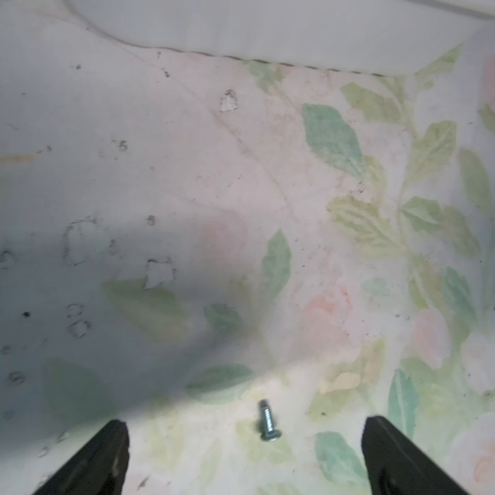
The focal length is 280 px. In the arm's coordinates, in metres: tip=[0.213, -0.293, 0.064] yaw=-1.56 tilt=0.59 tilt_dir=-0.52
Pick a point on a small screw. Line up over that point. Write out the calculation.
Small screw: pixel (270, 434)
Spot straight below the gripper: (215, 367)
Gap right in the picture ~ 0.030 m
Gap up in the picture ~ -0.036 m
Picture right, in the arm's axes = (cos(yaw), sin(yaw)) = (cos(-1.56), sin(-1.56)) = (0.011, -1.000)
Picture up, in the arm's axes = (-sin(yaw), cos(yaw)) = (1.000, 0.011)
Move = gap right * picture right + gap up * picture up = 0.030 * (0.011, -1.000) + (-0.036) * (1.000, 0.011) = (-0.036, -0.030) m
Target = tip + move = (0.213, -0.293) + (-0.036, -0.030) = (0.177, -0.323) m
Length of the move = sqrt((-0.036)**2 + (-0.030)**2) = 0.047 m
Lined up already (within 0.02 m)? 0.047 >= 0.02, so no
